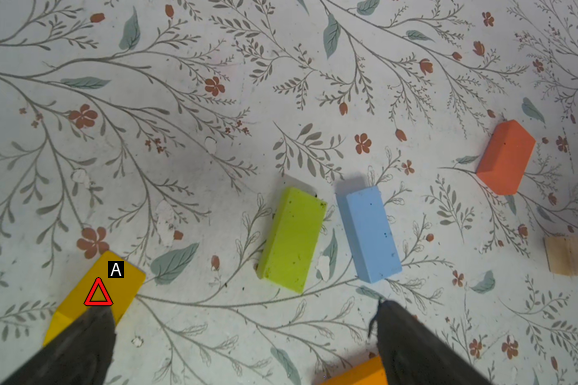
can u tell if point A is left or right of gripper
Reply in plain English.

With respect to the fingers, point A is located on the left.

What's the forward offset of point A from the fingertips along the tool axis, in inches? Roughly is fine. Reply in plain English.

In the pointing direction, the distance still to close between the jaws and point A is 2 inches.

